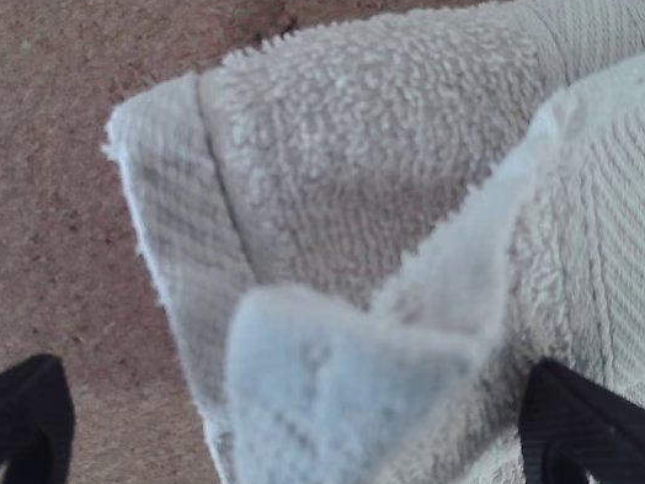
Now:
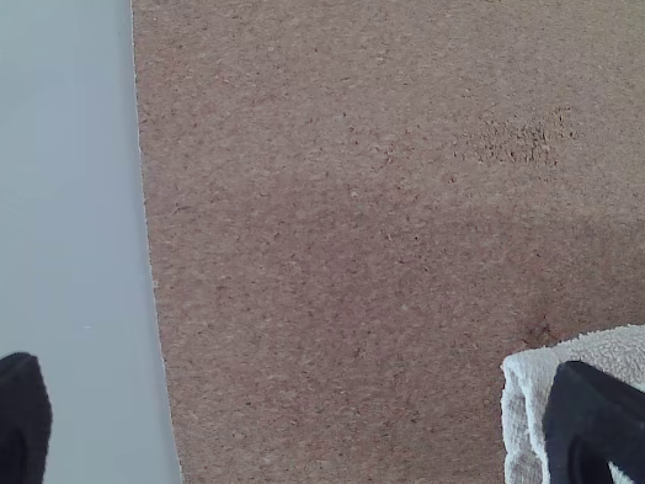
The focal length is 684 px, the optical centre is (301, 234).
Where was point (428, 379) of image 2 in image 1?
[79, 154]
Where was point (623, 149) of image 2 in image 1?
out of view
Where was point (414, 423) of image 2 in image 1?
[71, 231]
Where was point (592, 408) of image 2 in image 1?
on the gripper
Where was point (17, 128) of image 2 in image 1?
out of view
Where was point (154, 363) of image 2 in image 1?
out of view
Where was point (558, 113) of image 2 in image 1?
out of view
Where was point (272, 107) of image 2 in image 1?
out of view
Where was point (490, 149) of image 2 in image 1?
out of view
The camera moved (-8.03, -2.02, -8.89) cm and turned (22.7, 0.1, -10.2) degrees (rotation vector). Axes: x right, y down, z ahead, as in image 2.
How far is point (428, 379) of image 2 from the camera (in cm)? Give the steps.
Match in image 1: (79, 154)
Lens distortion: too large to triangulate
Estimated depth ~ 20.3 cm
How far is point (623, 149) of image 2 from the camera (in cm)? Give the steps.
Match in image 1: out of view, so can't triangulate
Estimated depth ~ 22.3 cm
